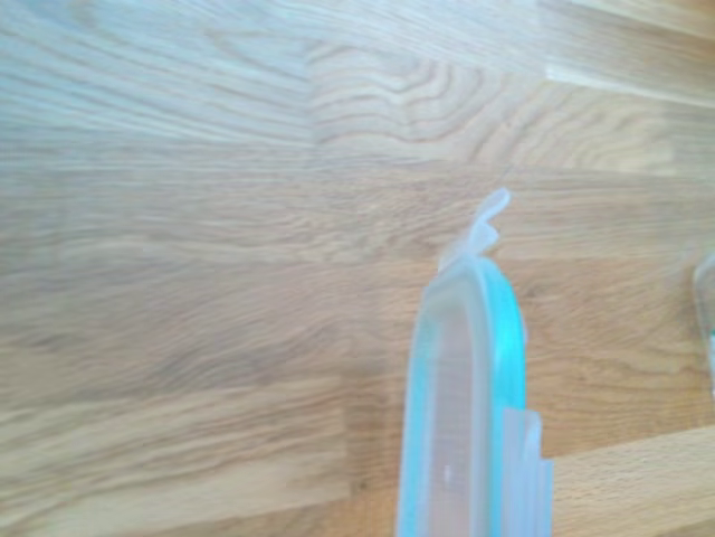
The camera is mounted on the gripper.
Checking the point at (445, 128) against the point at (31, 99), the farther from the camera turns out to be the point at (445, 128).
The distance between the lens and the point at (657, 312) is 39 cm.
Relative to the camera, the point at (183, 215) sits at a depth of 26 cm.
From the look of it, the point at (211, 25) is 28 cm from the camera.
The z-distance from the camera to the point at (326, 224) is 29 cm.
The estimated depth of the point at (249, 411) from the camera is 27 cm.
